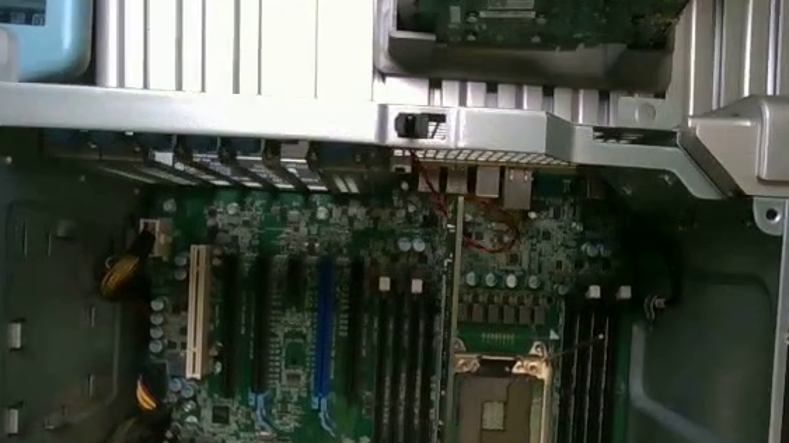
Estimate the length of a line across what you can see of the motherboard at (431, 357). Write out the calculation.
True size ≈ 29.8 cm
Opposite edges: (162, 368), (607, 350)
Apparent size = √((607 − 162)² + (368 − 350)²) = 445 px
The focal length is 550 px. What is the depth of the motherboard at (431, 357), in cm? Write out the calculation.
Distance from the camera = focal length × true size ÷ apparent size = 550 × 29.8 ÷ 445 = 36.8 cm
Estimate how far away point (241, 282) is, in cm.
36.4
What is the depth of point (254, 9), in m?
0.380
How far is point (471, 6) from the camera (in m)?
0.315
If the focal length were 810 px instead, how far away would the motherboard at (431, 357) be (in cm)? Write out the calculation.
Distance from the camera = focal length × true size ÷ apparent size = 810 × 29.8 ÷ 445 = 54.2 cm
